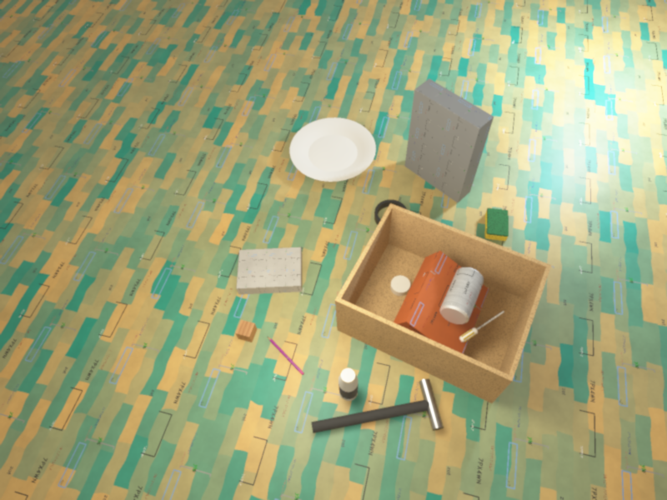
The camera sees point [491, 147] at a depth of 1.5 m.
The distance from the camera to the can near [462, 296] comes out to 1.1 m.
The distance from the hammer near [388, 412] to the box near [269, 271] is 0.5 m.
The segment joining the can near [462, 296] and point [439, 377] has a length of 0.2 m.
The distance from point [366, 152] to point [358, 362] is 0.7 m.
